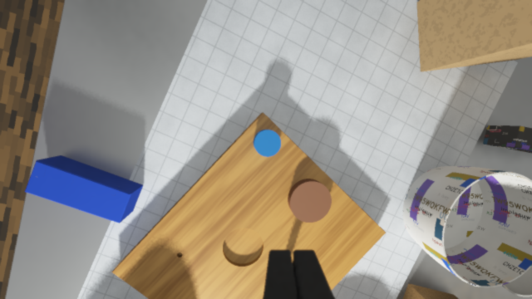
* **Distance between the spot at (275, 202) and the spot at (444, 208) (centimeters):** 14.0
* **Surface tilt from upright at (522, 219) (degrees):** 3
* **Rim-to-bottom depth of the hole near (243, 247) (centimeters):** 0.5
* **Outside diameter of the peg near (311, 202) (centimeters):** 3.8
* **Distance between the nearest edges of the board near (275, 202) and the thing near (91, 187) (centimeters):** 2.3
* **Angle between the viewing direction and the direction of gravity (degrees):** 9
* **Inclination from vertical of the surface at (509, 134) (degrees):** 0
